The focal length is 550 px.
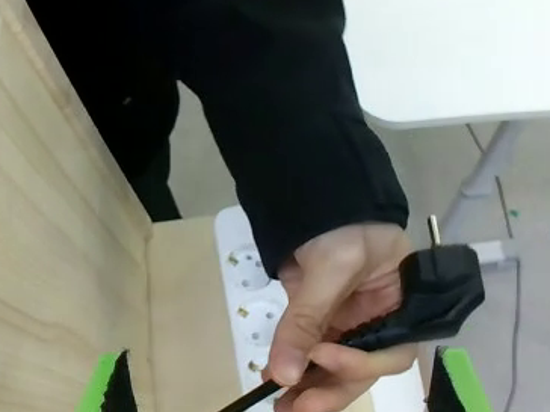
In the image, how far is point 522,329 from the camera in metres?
1.34

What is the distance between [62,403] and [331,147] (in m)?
0.17

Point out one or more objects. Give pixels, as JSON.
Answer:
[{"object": "plug", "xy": [428, 299]}]

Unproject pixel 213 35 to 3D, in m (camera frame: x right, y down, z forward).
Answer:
(-0.030, -0.086, 0.264)

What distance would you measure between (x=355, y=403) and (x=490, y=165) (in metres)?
0.63

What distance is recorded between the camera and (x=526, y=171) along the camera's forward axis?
60.59 inches

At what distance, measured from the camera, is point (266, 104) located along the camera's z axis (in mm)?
262

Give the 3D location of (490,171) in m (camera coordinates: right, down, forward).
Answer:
(0.383, -0.062, 0.922)

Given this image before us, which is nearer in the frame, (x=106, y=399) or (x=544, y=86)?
(x=106, y=399)

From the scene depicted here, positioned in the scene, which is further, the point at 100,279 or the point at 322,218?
the point at 100,279

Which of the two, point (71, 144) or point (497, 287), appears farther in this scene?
point (497, 287)

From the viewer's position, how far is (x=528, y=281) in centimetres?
139.3

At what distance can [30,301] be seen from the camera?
21.4cm

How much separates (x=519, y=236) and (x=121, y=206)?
4.383 ft

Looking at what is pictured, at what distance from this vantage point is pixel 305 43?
10.19 inches

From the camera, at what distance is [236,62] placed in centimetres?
26.4

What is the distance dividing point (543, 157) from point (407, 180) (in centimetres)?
45.3

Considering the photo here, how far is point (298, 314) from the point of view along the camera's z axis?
0.816ft
